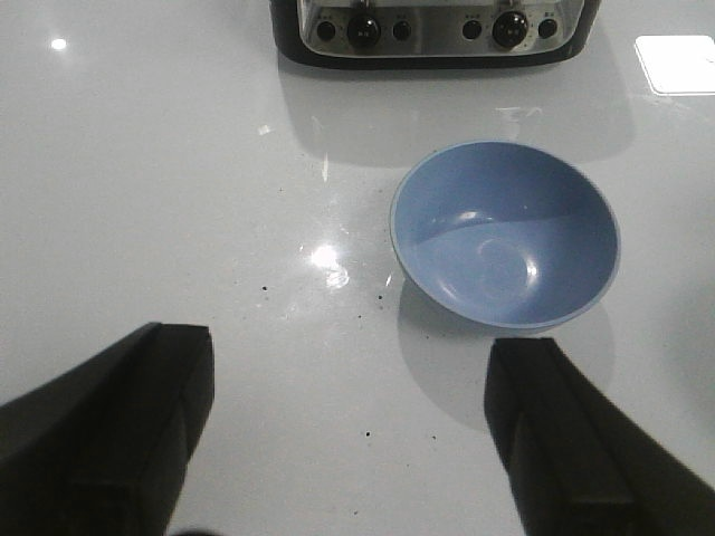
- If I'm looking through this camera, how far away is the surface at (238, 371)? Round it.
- approximately 0.34 metres
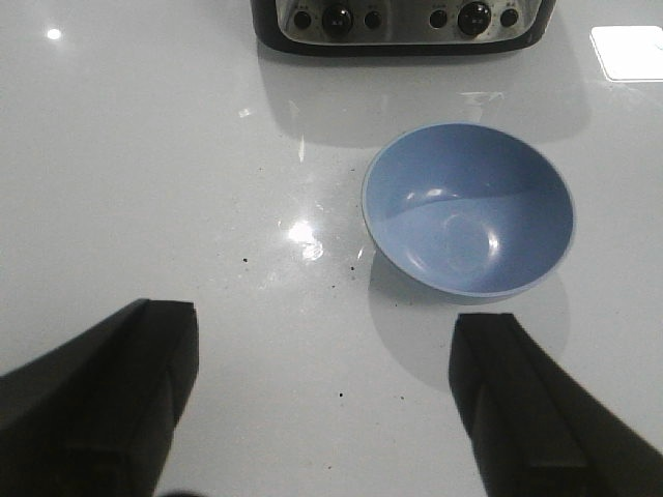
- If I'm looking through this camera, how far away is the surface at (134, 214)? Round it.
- approximately 0.39 metres
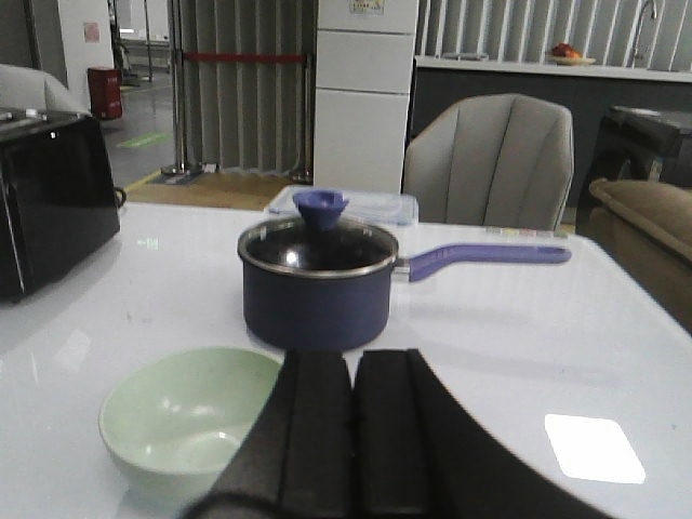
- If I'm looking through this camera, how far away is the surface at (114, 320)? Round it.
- approximately 0.58 metres
